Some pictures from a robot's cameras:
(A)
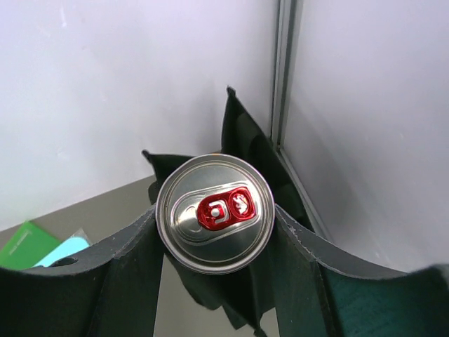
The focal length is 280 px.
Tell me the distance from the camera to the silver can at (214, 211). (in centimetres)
Roughly 11.9 cm

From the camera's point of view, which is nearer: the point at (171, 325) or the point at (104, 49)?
The point at (104, 49)

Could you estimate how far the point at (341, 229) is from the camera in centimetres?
Roughly 50.9 cm

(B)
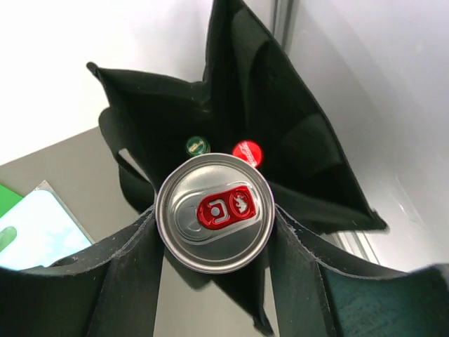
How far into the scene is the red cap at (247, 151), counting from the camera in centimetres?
Roughly 23.2 cm

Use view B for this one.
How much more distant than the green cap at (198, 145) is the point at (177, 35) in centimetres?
Roughly 10.4 cm

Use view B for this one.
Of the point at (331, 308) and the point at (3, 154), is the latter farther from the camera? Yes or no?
Yes

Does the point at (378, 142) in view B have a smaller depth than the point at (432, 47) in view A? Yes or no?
No

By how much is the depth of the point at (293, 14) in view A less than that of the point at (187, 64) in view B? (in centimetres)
8.5 cm

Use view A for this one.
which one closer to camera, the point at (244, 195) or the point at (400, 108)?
The point at (244, 195)

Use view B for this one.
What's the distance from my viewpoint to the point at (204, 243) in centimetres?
Roughly 11.7 cm

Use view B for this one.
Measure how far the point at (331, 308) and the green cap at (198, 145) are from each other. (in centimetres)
Roughly 25.4 cm

